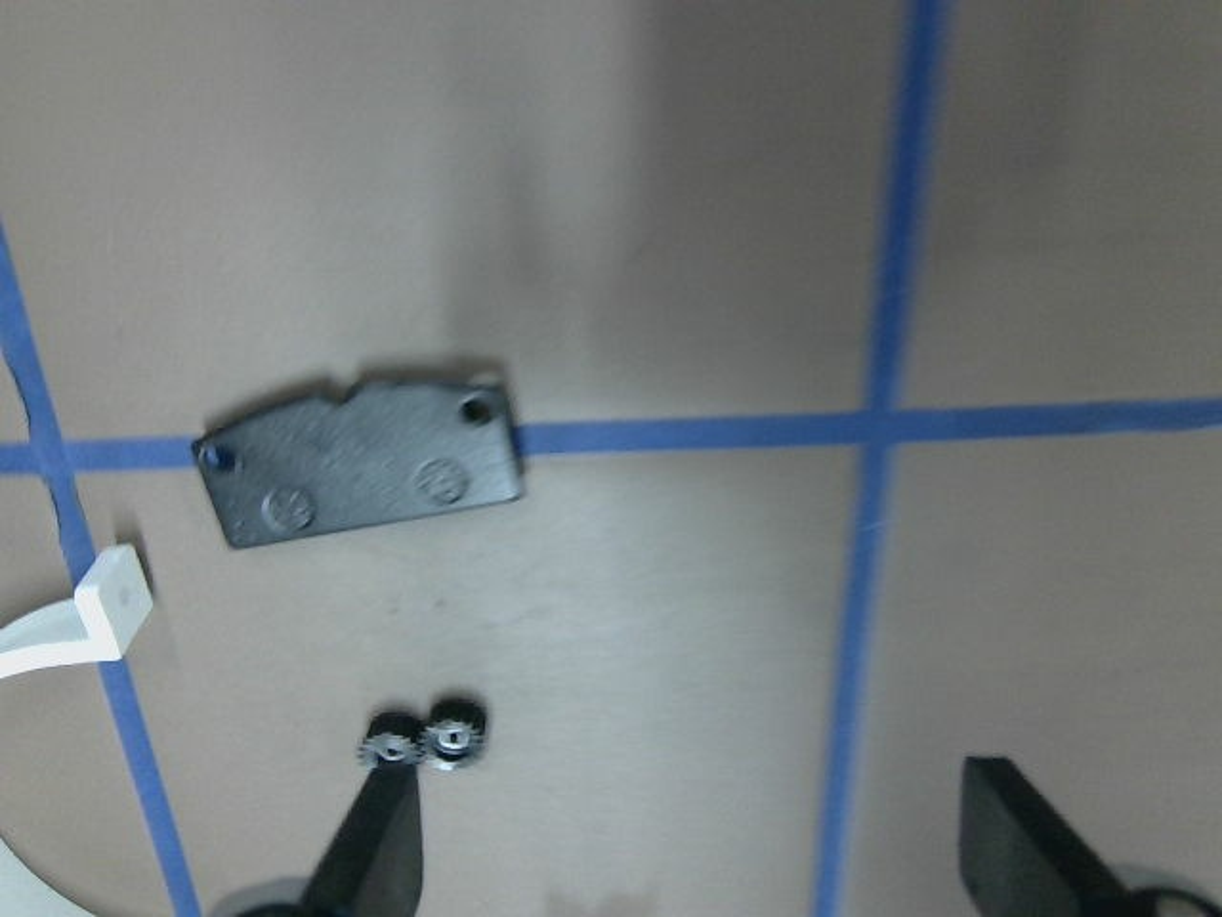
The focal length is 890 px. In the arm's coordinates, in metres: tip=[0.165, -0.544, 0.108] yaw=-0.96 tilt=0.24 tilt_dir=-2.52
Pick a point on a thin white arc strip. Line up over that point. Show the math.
Thin white arc strip: at (86, 629)
Going straight down, the gripper lands at: (656, 520)
Offset right in the image: about -0.167 m
Offset up in the image: about -0.021 m
Image right, in the arm's axes = (cos(yaw), sin(yaw)) = (cos(-0.96), sin(-0.96)) = (0.574, -0.819)
Image up, in the arm's axes = (-sin(yaw), cos(yaw)) = (0.819, 0.574)
Move = offset right * image right + offset up * image up = -0.167 * (0.574, -0.819) + (-0.021) * (0.819, 0.574) = (-0.113, 0.125) m
Target = tip + move = (0.165, -0.544) + (-0.113, 0.125) = (0.052, -0.419) m
Distance to move = sqrt((-0.113)^2 + 0.125^2) = 0.169 m
Lined up before the move (within 0.02 m)? 0.169 >= 0.02, so no
